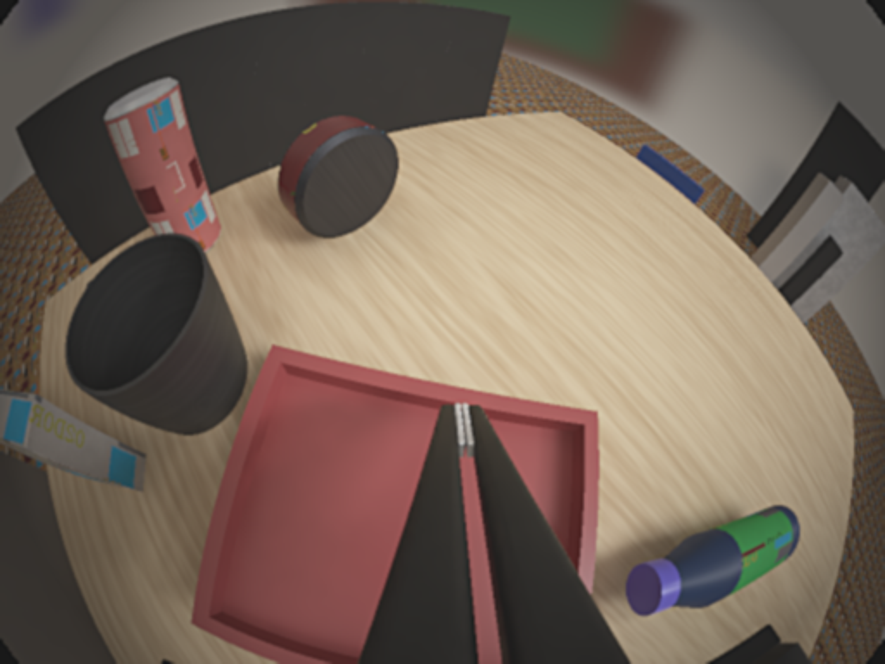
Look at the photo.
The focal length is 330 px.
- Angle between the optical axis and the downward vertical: 33°
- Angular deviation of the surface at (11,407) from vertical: 90°
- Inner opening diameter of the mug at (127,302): 84 millimeters
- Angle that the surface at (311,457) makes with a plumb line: 90°
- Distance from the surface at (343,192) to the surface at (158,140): 130 millimeters
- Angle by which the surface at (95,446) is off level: 90°
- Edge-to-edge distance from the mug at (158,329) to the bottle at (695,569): 225 millimeters
